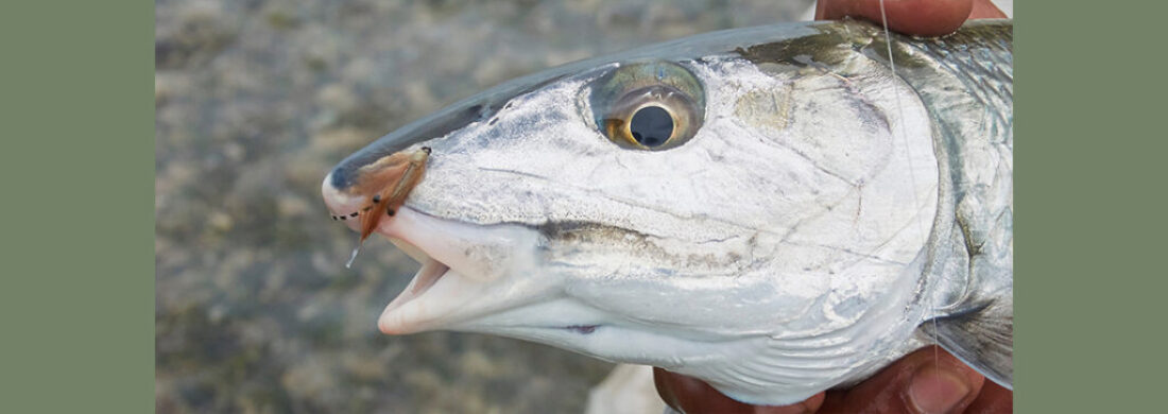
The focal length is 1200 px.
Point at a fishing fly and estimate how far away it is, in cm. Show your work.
Location: (387, 189)
Endpoints: (345, 266), (422, 147)
Span in pixels = √((422 - 345)² + (266 - 147)²) = 142 px
Physical span ≈ 2.9 cm
Depth = focal length · physical span / span in pixels = 1200 · 2.9 / 142 = 24.5 cm
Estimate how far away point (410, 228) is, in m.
0.245
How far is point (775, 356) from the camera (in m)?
0.265
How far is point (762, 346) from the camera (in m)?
0.262
